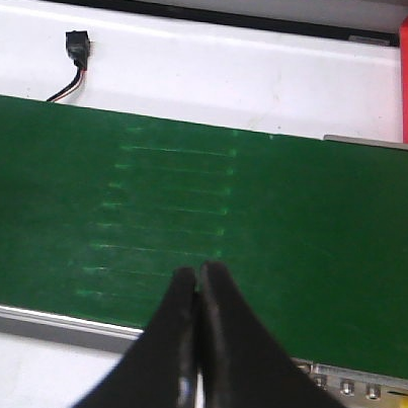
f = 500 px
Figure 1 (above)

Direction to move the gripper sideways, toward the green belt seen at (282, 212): right.
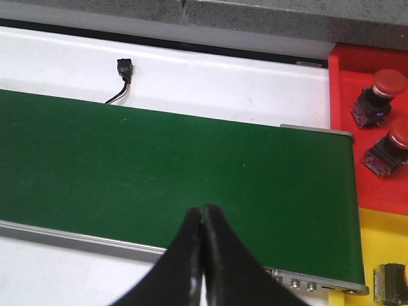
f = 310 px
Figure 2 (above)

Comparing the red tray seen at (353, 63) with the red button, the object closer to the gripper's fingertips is the red button.
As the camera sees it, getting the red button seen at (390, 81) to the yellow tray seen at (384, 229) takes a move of 0.02 meters to the left, 0.16 meters down and 0.02 meters back.
